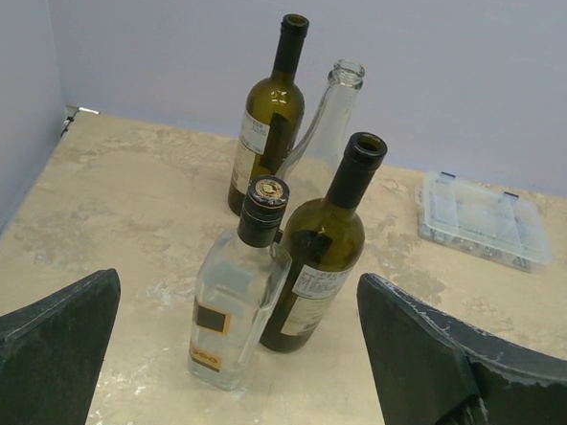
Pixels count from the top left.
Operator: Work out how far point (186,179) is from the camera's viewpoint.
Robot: It's roughly 657 millimetres from the lens.
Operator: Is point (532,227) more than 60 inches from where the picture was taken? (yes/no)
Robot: no
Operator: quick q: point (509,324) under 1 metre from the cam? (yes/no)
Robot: yes
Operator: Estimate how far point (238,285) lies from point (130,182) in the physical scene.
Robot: approx 382 millimetres
